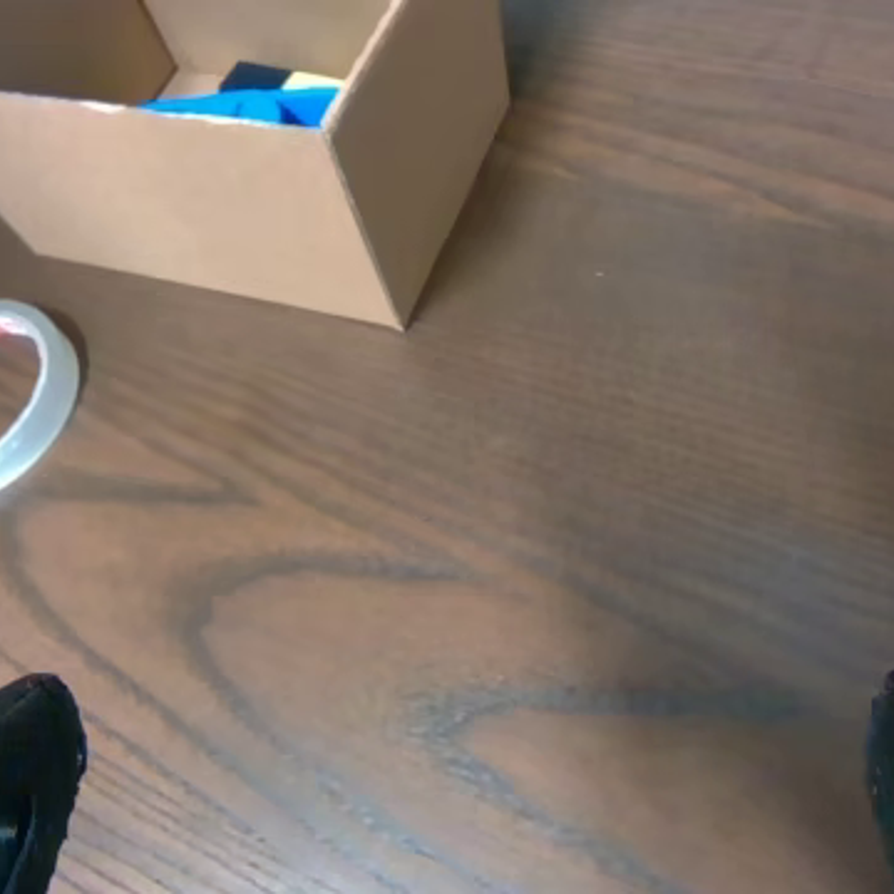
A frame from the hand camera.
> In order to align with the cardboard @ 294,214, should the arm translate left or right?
left
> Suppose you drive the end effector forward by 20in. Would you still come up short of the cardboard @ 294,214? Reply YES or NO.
NO.
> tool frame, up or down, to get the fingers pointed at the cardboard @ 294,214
Up.
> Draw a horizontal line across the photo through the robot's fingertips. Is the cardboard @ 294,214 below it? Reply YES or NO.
NO.
